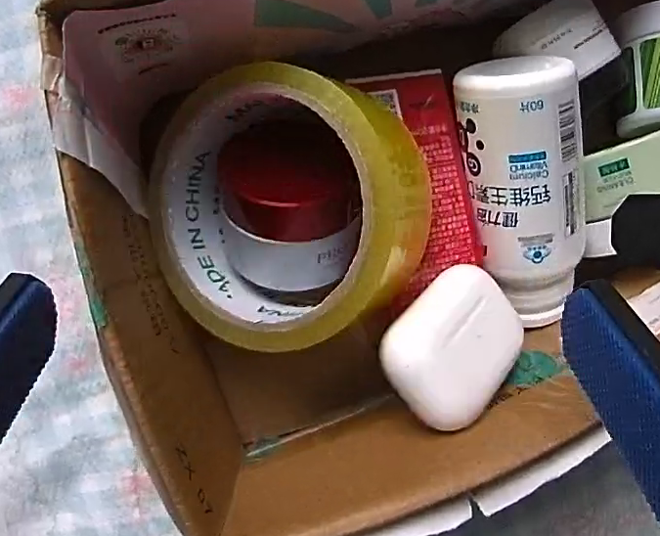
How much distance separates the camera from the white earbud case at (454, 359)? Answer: It's roughly 19.0 centimeters from the lens.
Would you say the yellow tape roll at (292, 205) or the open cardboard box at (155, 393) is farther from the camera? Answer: Probably the yellow tape roll.
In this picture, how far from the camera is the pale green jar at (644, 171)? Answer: Estimated at 21.5 centimeters.
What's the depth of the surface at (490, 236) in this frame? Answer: About 22.1 centimeters.
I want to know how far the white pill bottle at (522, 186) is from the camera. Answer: Its depth is about 20.2 centimeters.
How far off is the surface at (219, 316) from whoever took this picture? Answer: About 19.4 centimeters from the camera.
